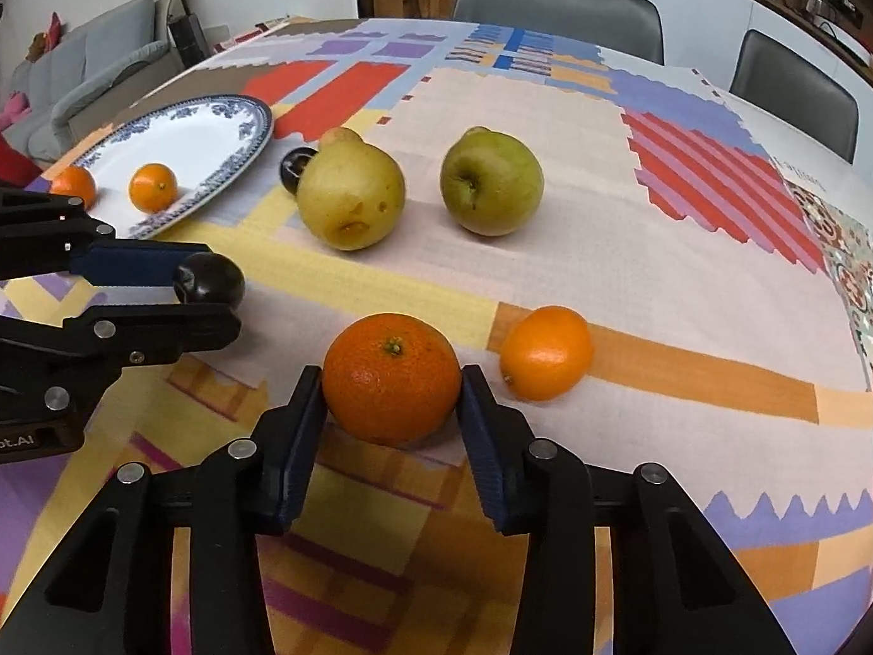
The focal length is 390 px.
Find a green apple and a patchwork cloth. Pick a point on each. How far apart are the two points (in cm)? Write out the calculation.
Green apple: at (492, 177), depth ≈ 15.6 cm
Patchwork cloth: at (366, 578), depth ≈ 9.1 cm
Gap in the image plane ≈ 14.1 cm
Depth gap = 15.6 − 9.1 = 6.5 cm
Total distance = √(gap in the image plane² + depth gap²) = √(14.1² + 6.5²) = 15.5 cm
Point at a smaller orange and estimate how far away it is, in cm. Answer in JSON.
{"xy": [548, 350], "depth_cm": 11.4}
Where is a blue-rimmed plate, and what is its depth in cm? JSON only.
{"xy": [208, 139], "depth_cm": 26.9}
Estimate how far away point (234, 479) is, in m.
0.065
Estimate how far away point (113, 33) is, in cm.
151.8
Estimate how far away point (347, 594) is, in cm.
8.7
